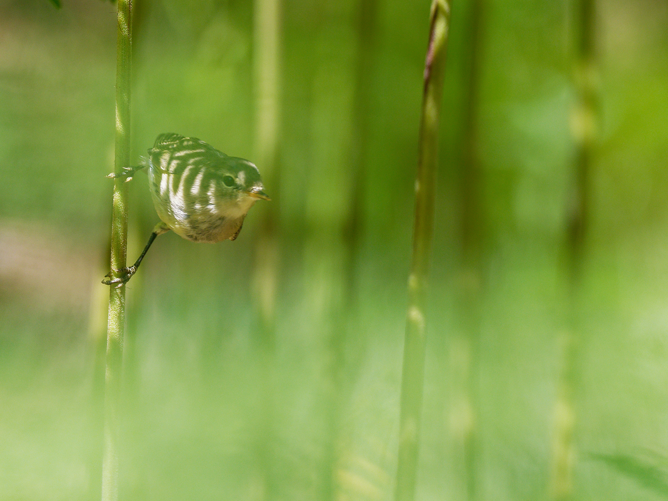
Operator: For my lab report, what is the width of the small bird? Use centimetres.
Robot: 5.0 centimeters.
